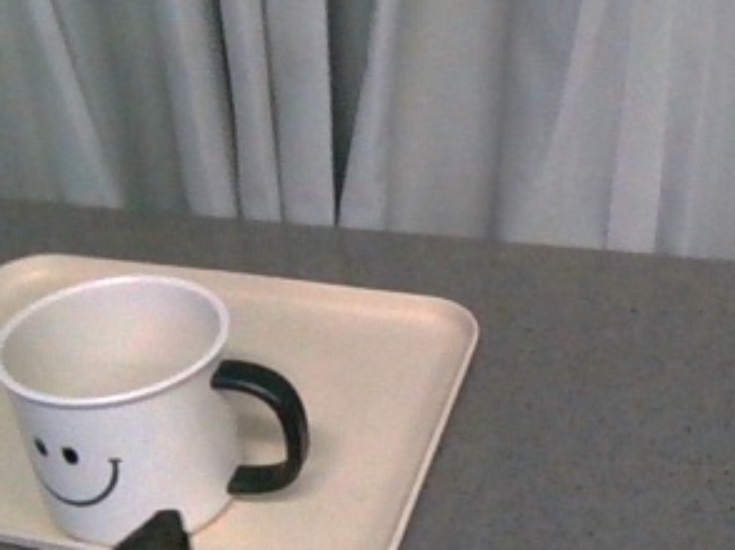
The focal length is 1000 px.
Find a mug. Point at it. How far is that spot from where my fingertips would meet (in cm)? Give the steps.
Where the fingertips would meet: at (546, 545), depth ≈ 10.0 cm
Mug: at (113, 371), depth ≈ 45.2 cm
Forward = object depth - fingertip depth = 45.2 - 10.0 = 35.2 cm
Right of the fingertips ≈ -16.9 cm
Down from the fingertips ≈ 0.0 cm
Straight-line distance = sqrt(forward^2 + right^2 + down^2) = sqrt(35.2^2 + (-16.9)^2 + 0.0^2) = 39.0 cm
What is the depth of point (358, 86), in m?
0.628
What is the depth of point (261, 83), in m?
0.627
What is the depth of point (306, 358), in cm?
54.9
